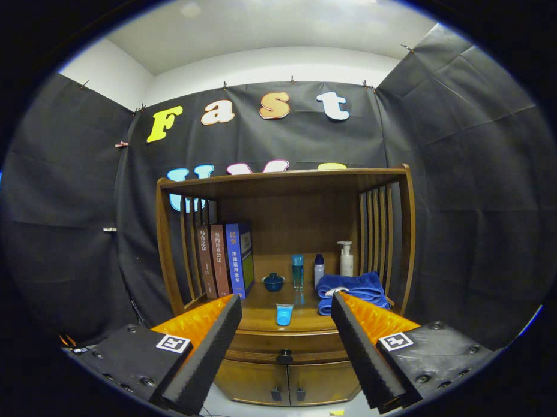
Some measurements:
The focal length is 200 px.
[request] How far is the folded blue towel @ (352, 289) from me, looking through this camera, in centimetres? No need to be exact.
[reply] About 42 cm
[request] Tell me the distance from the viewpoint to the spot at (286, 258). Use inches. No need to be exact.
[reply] About 27 in
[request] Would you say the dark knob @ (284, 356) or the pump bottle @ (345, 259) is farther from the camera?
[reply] The pump bottle
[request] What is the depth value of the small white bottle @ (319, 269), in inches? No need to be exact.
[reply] About 23 in
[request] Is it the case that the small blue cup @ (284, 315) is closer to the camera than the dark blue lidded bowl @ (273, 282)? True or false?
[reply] True
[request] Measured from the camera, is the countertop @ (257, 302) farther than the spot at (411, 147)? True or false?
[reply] False
